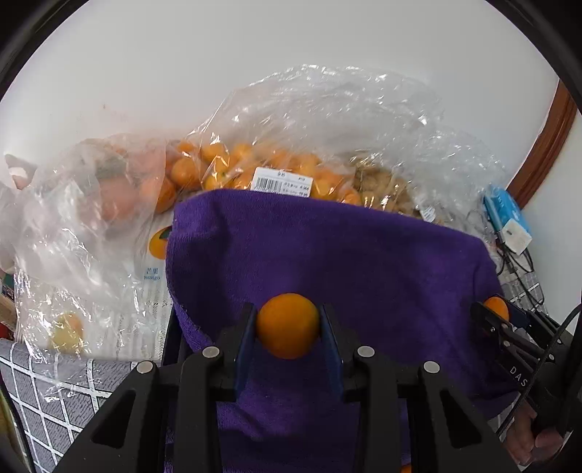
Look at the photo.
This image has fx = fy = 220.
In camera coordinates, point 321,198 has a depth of 0.21 meters.
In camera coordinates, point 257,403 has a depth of 0.12 meters.
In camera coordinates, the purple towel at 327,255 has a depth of 0.20 meters.
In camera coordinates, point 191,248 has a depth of 0.14 meters.
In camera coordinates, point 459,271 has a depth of 0.21 meters.
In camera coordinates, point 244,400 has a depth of 0.12 meters.
